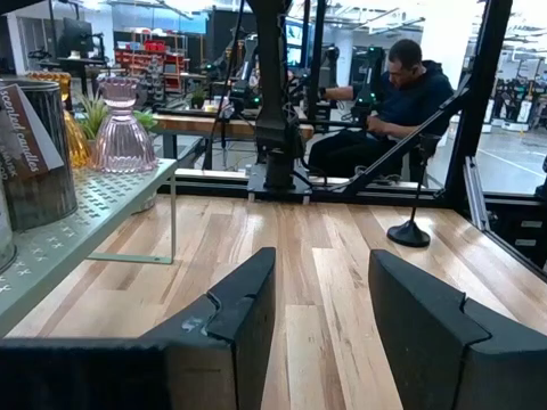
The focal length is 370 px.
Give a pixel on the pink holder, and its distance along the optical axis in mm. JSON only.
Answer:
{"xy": [121, 114], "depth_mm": 387}

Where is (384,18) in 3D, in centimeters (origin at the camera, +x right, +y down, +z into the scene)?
(107.2, -179.4, 349.9)

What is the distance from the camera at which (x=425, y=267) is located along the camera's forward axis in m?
0.511

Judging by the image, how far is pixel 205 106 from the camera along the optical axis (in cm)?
185.2

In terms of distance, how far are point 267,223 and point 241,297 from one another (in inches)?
21.76

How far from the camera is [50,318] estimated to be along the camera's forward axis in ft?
1.227

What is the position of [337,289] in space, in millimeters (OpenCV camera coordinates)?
(79, 104, 447)

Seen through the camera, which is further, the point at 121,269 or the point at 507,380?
the point at 121,269

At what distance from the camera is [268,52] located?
62.5 centimetres

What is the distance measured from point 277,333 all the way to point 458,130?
55.0 cm

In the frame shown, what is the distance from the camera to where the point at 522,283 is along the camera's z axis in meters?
0.482

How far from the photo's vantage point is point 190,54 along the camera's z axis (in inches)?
137.42

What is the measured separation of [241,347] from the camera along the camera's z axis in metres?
0.063

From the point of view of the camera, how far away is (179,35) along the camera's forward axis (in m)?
3.455

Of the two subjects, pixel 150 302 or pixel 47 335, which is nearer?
pixel 47 335

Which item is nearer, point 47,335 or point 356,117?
point 47,335

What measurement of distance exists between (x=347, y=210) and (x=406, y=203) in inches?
5.41

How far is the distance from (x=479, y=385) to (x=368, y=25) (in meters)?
4.011
